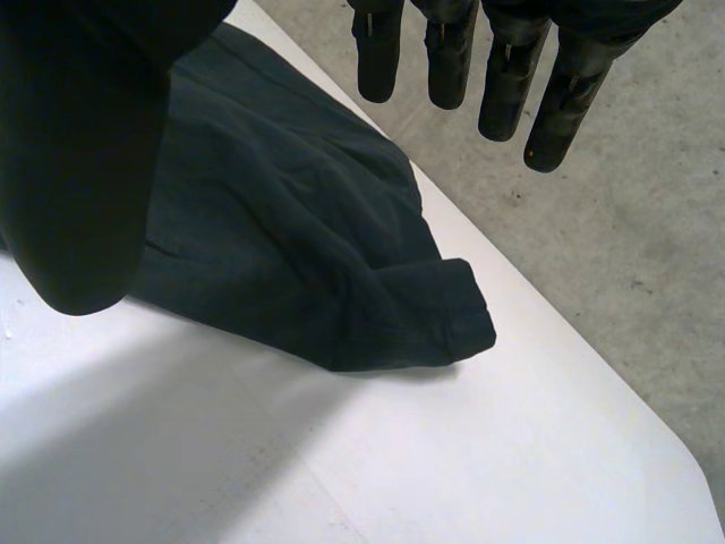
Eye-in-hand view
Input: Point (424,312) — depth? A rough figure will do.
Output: 29 cm.
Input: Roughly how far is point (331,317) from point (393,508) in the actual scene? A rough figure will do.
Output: 11 cm.
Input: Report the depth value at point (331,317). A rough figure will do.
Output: 27 cm.
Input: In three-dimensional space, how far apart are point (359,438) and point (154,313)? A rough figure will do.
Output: 13 cm.
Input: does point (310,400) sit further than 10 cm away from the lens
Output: Yes.
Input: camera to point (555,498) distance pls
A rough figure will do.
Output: 33 cm.
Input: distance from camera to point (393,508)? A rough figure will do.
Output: 23 cm.
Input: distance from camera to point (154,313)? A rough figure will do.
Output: 22 cm.
